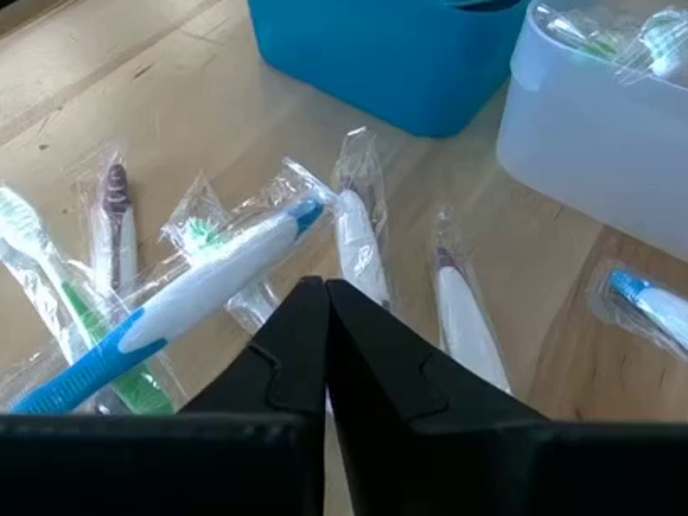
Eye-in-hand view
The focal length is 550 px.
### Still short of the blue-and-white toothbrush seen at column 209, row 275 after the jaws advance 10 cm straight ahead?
nope

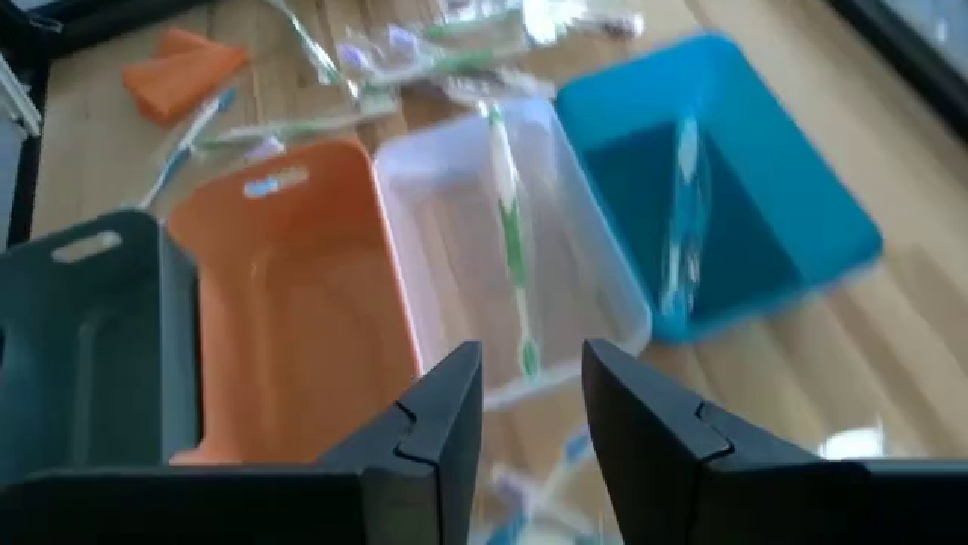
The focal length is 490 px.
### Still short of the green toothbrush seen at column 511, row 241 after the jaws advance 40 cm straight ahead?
nope

